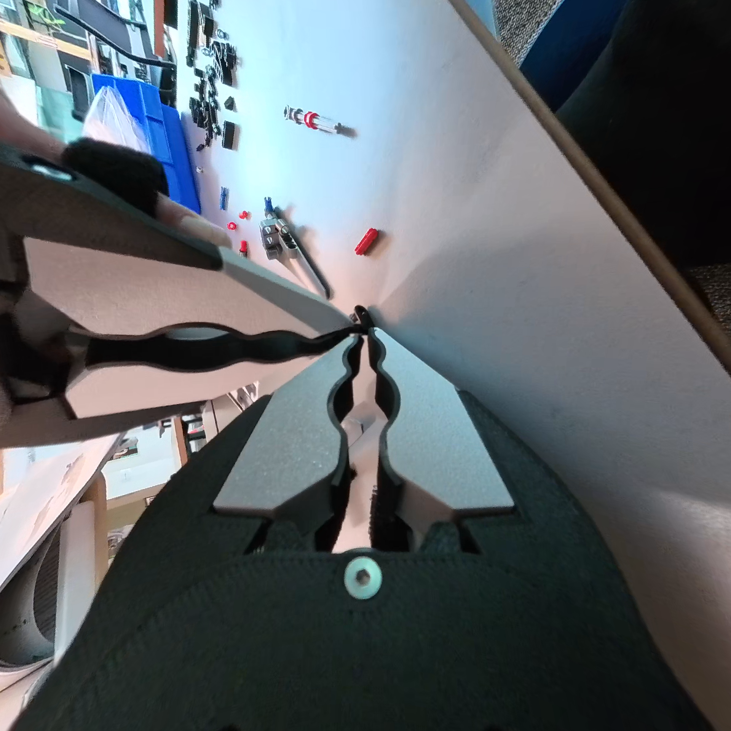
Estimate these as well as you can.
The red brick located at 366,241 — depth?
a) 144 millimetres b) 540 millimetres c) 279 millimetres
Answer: a
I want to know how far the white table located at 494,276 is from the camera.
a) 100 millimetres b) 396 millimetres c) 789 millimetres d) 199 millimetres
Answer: a
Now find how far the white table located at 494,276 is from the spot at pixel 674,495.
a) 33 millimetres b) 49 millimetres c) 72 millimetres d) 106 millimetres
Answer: c
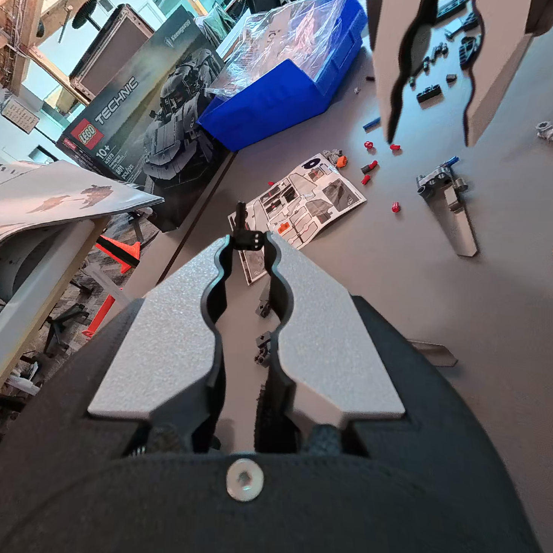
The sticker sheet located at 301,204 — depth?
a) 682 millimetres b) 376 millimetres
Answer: b
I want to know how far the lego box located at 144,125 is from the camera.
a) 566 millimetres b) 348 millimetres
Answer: a
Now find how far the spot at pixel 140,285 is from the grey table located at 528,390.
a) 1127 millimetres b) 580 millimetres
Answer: b
